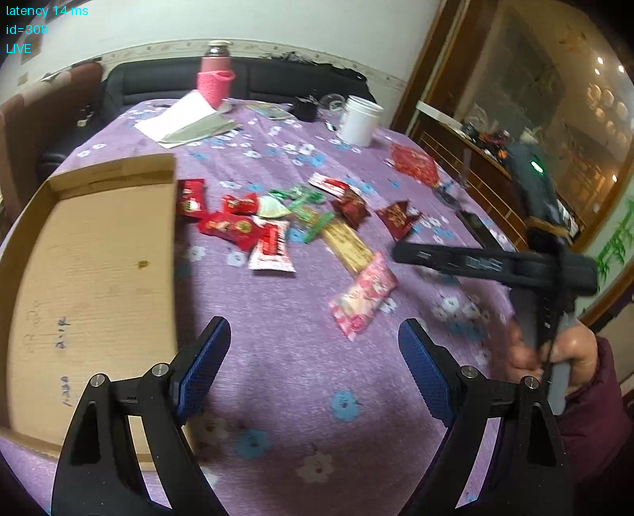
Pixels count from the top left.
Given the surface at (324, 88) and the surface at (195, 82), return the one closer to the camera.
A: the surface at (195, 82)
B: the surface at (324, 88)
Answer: A
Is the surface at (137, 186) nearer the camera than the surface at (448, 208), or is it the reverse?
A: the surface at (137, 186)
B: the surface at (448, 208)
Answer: A
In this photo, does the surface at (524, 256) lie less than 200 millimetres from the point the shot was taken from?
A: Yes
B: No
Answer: A
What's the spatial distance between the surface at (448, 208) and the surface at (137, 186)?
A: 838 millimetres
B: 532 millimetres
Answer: B
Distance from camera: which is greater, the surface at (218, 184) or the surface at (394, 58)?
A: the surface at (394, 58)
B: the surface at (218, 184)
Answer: A
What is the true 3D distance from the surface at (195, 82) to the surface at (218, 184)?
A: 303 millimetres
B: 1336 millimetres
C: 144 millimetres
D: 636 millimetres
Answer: B
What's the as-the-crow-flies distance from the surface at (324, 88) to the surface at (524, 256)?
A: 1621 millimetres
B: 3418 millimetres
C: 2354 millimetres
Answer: A
